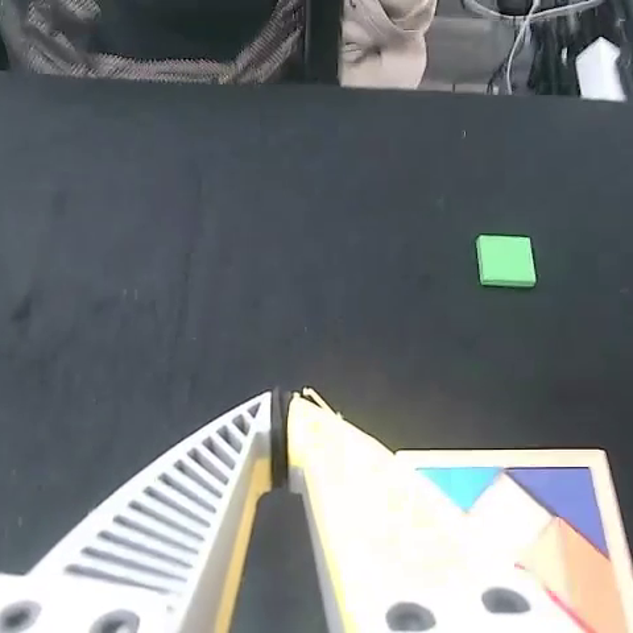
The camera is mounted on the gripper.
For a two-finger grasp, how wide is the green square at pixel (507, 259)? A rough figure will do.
4 centimeters.
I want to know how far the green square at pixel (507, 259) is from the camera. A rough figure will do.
41 centimeters.
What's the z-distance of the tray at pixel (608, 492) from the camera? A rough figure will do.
35 centimeters.
